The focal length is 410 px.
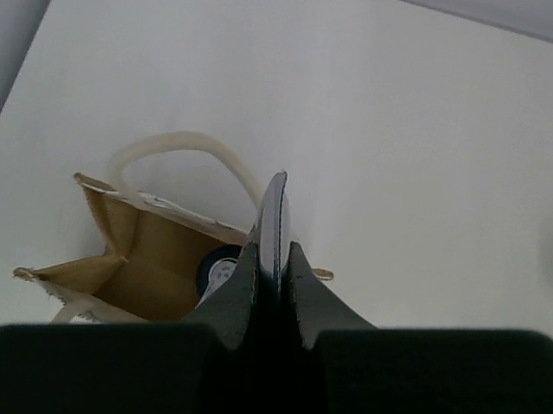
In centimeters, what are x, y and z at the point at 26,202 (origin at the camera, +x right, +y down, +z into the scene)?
(-28.7, -0.6, 46.6)

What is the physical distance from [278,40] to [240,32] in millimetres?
52

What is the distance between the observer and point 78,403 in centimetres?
3.1

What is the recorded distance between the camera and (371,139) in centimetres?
52.3

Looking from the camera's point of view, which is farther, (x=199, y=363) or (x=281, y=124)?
(x=281, y=124)

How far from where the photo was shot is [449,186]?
519 millimetres

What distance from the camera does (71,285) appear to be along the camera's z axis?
1.118ft

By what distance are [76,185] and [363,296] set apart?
36.1 cm

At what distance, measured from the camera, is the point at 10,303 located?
443 mm

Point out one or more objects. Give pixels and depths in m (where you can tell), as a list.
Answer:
- grey-white flat squeeze tube (276, 208)
- toy wheel (217, 268)
- open canvas bag (136, 260): 0.447 m

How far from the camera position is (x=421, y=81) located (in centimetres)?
54.9

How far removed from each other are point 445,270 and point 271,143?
26.6cm

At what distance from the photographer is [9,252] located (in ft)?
1.487

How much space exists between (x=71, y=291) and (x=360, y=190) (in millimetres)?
336

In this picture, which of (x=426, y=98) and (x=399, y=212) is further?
(x=426, y=98)

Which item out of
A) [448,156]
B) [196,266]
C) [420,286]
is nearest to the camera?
[196,266]

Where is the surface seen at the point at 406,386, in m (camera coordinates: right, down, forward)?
(0.010, 0.014, 0.031)

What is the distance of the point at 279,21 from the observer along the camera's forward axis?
0.548 m
